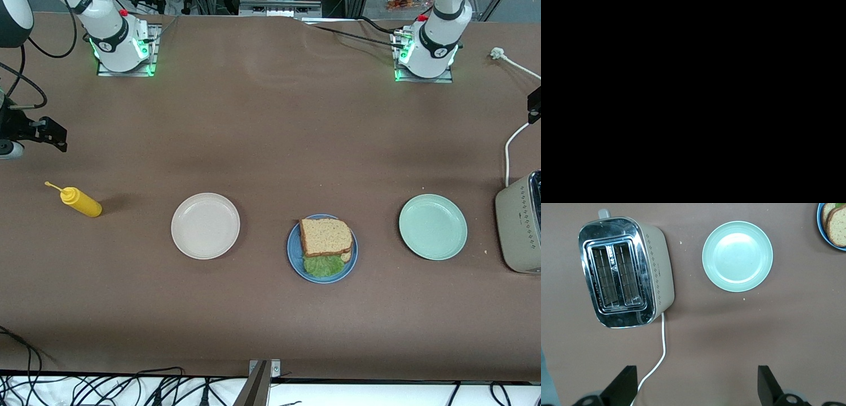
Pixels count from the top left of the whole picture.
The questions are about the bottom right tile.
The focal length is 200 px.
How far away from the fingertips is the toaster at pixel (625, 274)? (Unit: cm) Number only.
36.8
